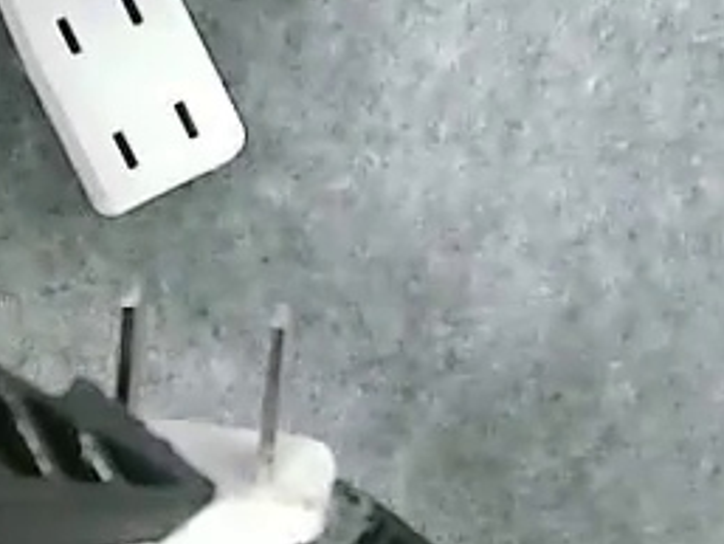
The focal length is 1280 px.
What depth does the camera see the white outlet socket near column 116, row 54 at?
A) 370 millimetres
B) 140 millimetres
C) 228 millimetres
C
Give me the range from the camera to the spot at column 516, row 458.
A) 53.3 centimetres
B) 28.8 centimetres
B
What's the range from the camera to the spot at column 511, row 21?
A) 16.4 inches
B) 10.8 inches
B
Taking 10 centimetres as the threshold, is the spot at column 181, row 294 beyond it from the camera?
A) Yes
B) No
A
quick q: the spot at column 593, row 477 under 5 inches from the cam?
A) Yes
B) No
B
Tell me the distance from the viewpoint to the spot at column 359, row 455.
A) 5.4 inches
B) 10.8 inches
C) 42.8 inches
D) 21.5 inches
B
